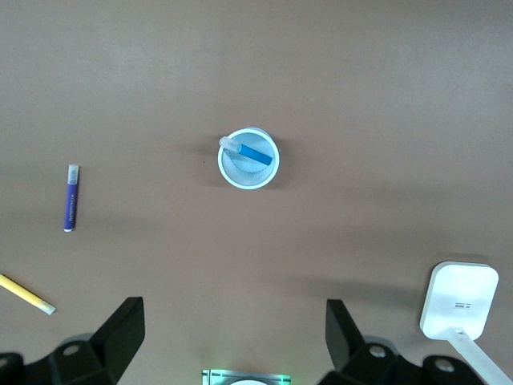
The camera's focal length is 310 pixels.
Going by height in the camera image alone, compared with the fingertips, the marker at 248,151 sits higher.
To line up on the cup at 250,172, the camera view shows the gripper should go up.
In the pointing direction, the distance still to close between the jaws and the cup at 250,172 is 15.7 in.
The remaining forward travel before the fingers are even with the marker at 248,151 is 13.2 in.
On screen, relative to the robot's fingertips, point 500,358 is lower.
